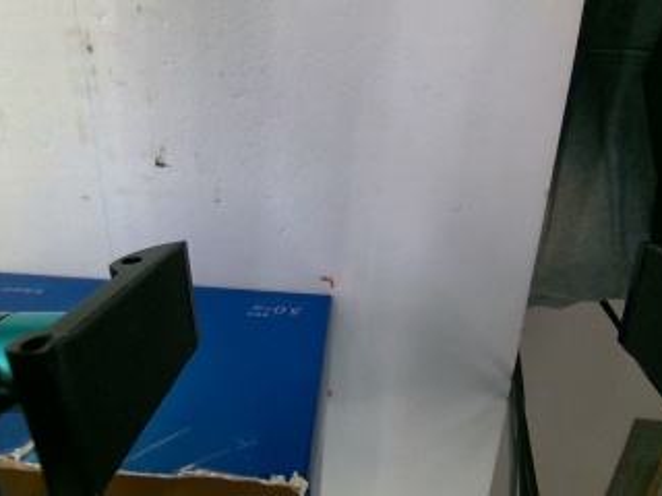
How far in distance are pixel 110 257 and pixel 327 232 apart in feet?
0.501

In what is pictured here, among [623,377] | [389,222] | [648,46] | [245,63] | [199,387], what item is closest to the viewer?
[199,387]

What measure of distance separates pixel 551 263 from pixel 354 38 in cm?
25.9

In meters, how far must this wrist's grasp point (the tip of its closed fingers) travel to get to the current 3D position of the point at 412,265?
0.205

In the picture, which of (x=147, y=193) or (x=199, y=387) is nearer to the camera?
(x=199, y=387)

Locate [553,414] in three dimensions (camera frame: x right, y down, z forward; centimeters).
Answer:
(60.8, 45.6, 117.4)

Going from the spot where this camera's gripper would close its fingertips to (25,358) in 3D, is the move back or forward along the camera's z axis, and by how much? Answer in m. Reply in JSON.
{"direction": "back", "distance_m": 0.051}

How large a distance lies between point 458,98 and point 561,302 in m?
0.251

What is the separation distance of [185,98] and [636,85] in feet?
1.124

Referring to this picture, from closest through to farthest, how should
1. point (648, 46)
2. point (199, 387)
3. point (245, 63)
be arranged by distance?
point (199, 387)
point (245, 63)
point (648, 46)

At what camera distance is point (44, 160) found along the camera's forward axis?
306mm

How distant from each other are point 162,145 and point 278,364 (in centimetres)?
16.1

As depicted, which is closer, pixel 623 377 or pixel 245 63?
pixel 245 63

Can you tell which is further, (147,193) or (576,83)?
(576,83)

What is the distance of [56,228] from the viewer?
32.1cm

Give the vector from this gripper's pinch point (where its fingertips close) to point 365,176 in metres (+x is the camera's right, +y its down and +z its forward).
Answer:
(0.004, -0.054, 0.183)

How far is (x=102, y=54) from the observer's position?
0.282m

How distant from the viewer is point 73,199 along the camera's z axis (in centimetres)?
31.3

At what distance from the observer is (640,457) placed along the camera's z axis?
1210mm

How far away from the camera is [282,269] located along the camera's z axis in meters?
0.320

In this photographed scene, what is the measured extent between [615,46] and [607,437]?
1.229 meters

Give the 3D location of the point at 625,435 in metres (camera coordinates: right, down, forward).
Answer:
(0.827, 0.526, 1.185)

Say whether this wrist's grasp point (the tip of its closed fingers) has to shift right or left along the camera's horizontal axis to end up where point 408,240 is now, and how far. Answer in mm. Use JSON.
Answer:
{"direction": "right", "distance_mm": 35}

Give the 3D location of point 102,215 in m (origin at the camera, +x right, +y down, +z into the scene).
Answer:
(-0.153, -0.022, 0.316)

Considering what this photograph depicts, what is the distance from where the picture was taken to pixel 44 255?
12.92 inches

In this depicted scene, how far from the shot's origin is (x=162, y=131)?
295 mm

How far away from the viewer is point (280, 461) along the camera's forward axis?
18.0 centimetres
